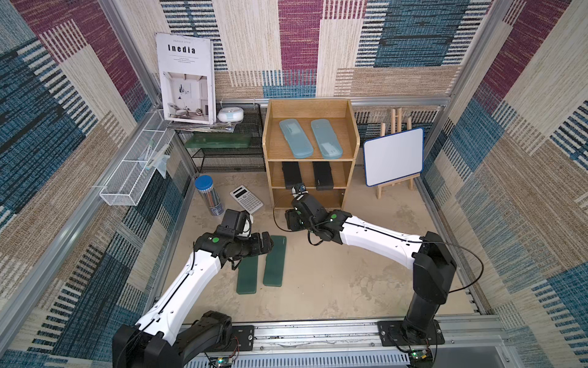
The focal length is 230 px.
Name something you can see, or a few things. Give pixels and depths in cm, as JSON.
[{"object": "black wire rack", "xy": [205, 159], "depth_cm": 118.3}, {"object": "white wire mesh basket", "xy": [127, 185], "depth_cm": 71.9}, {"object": "white round device", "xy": [228, 114], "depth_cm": 88.5}, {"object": "aluminium base rail", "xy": [471, 342], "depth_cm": 75.1}, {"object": "blue-lidded pencil tube", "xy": [204, 184], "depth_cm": 90.9}, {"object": "green tray on rack", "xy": [197, 139], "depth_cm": 100.9}]
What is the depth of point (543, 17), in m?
0.615
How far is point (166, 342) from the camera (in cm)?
38.5
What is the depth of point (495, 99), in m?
0.765
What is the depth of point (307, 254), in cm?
93.5
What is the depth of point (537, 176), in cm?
63.6
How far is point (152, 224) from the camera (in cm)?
91.9
